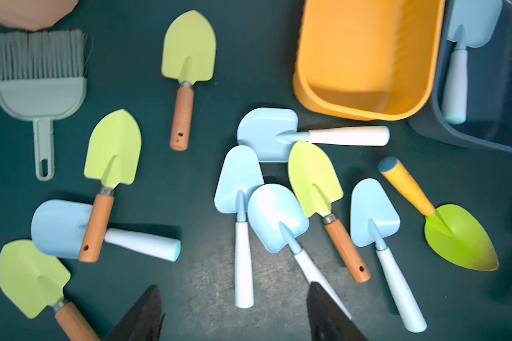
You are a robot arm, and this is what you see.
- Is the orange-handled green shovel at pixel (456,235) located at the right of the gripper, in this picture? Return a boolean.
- true
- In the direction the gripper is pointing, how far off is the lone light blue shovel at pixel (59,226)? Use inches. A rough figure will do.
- around 7 inches
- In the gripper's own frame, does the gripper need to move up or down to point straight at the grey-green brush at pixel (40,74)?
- up
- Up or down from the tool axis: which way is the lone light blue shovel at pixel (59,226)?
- down
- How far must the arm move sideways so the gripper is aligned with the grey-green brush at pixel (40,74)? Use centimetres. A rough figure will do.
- left 27 centimetres
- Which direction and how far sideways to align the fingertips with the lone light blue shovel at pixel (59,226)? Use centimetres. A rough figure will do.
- left 23 centimetres
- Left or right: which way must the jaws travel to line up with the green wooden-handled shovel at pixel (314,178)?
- right
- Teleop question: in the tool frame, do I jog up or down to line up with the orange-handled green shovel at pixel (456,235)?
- down
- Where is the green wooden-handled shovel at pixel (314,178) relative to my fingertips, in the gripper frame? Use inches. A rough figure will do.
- right 4 inches; down 4 inches; forward 8 inches
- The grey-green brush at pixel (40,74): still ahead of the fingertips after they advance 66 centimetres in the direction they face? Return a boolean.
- false
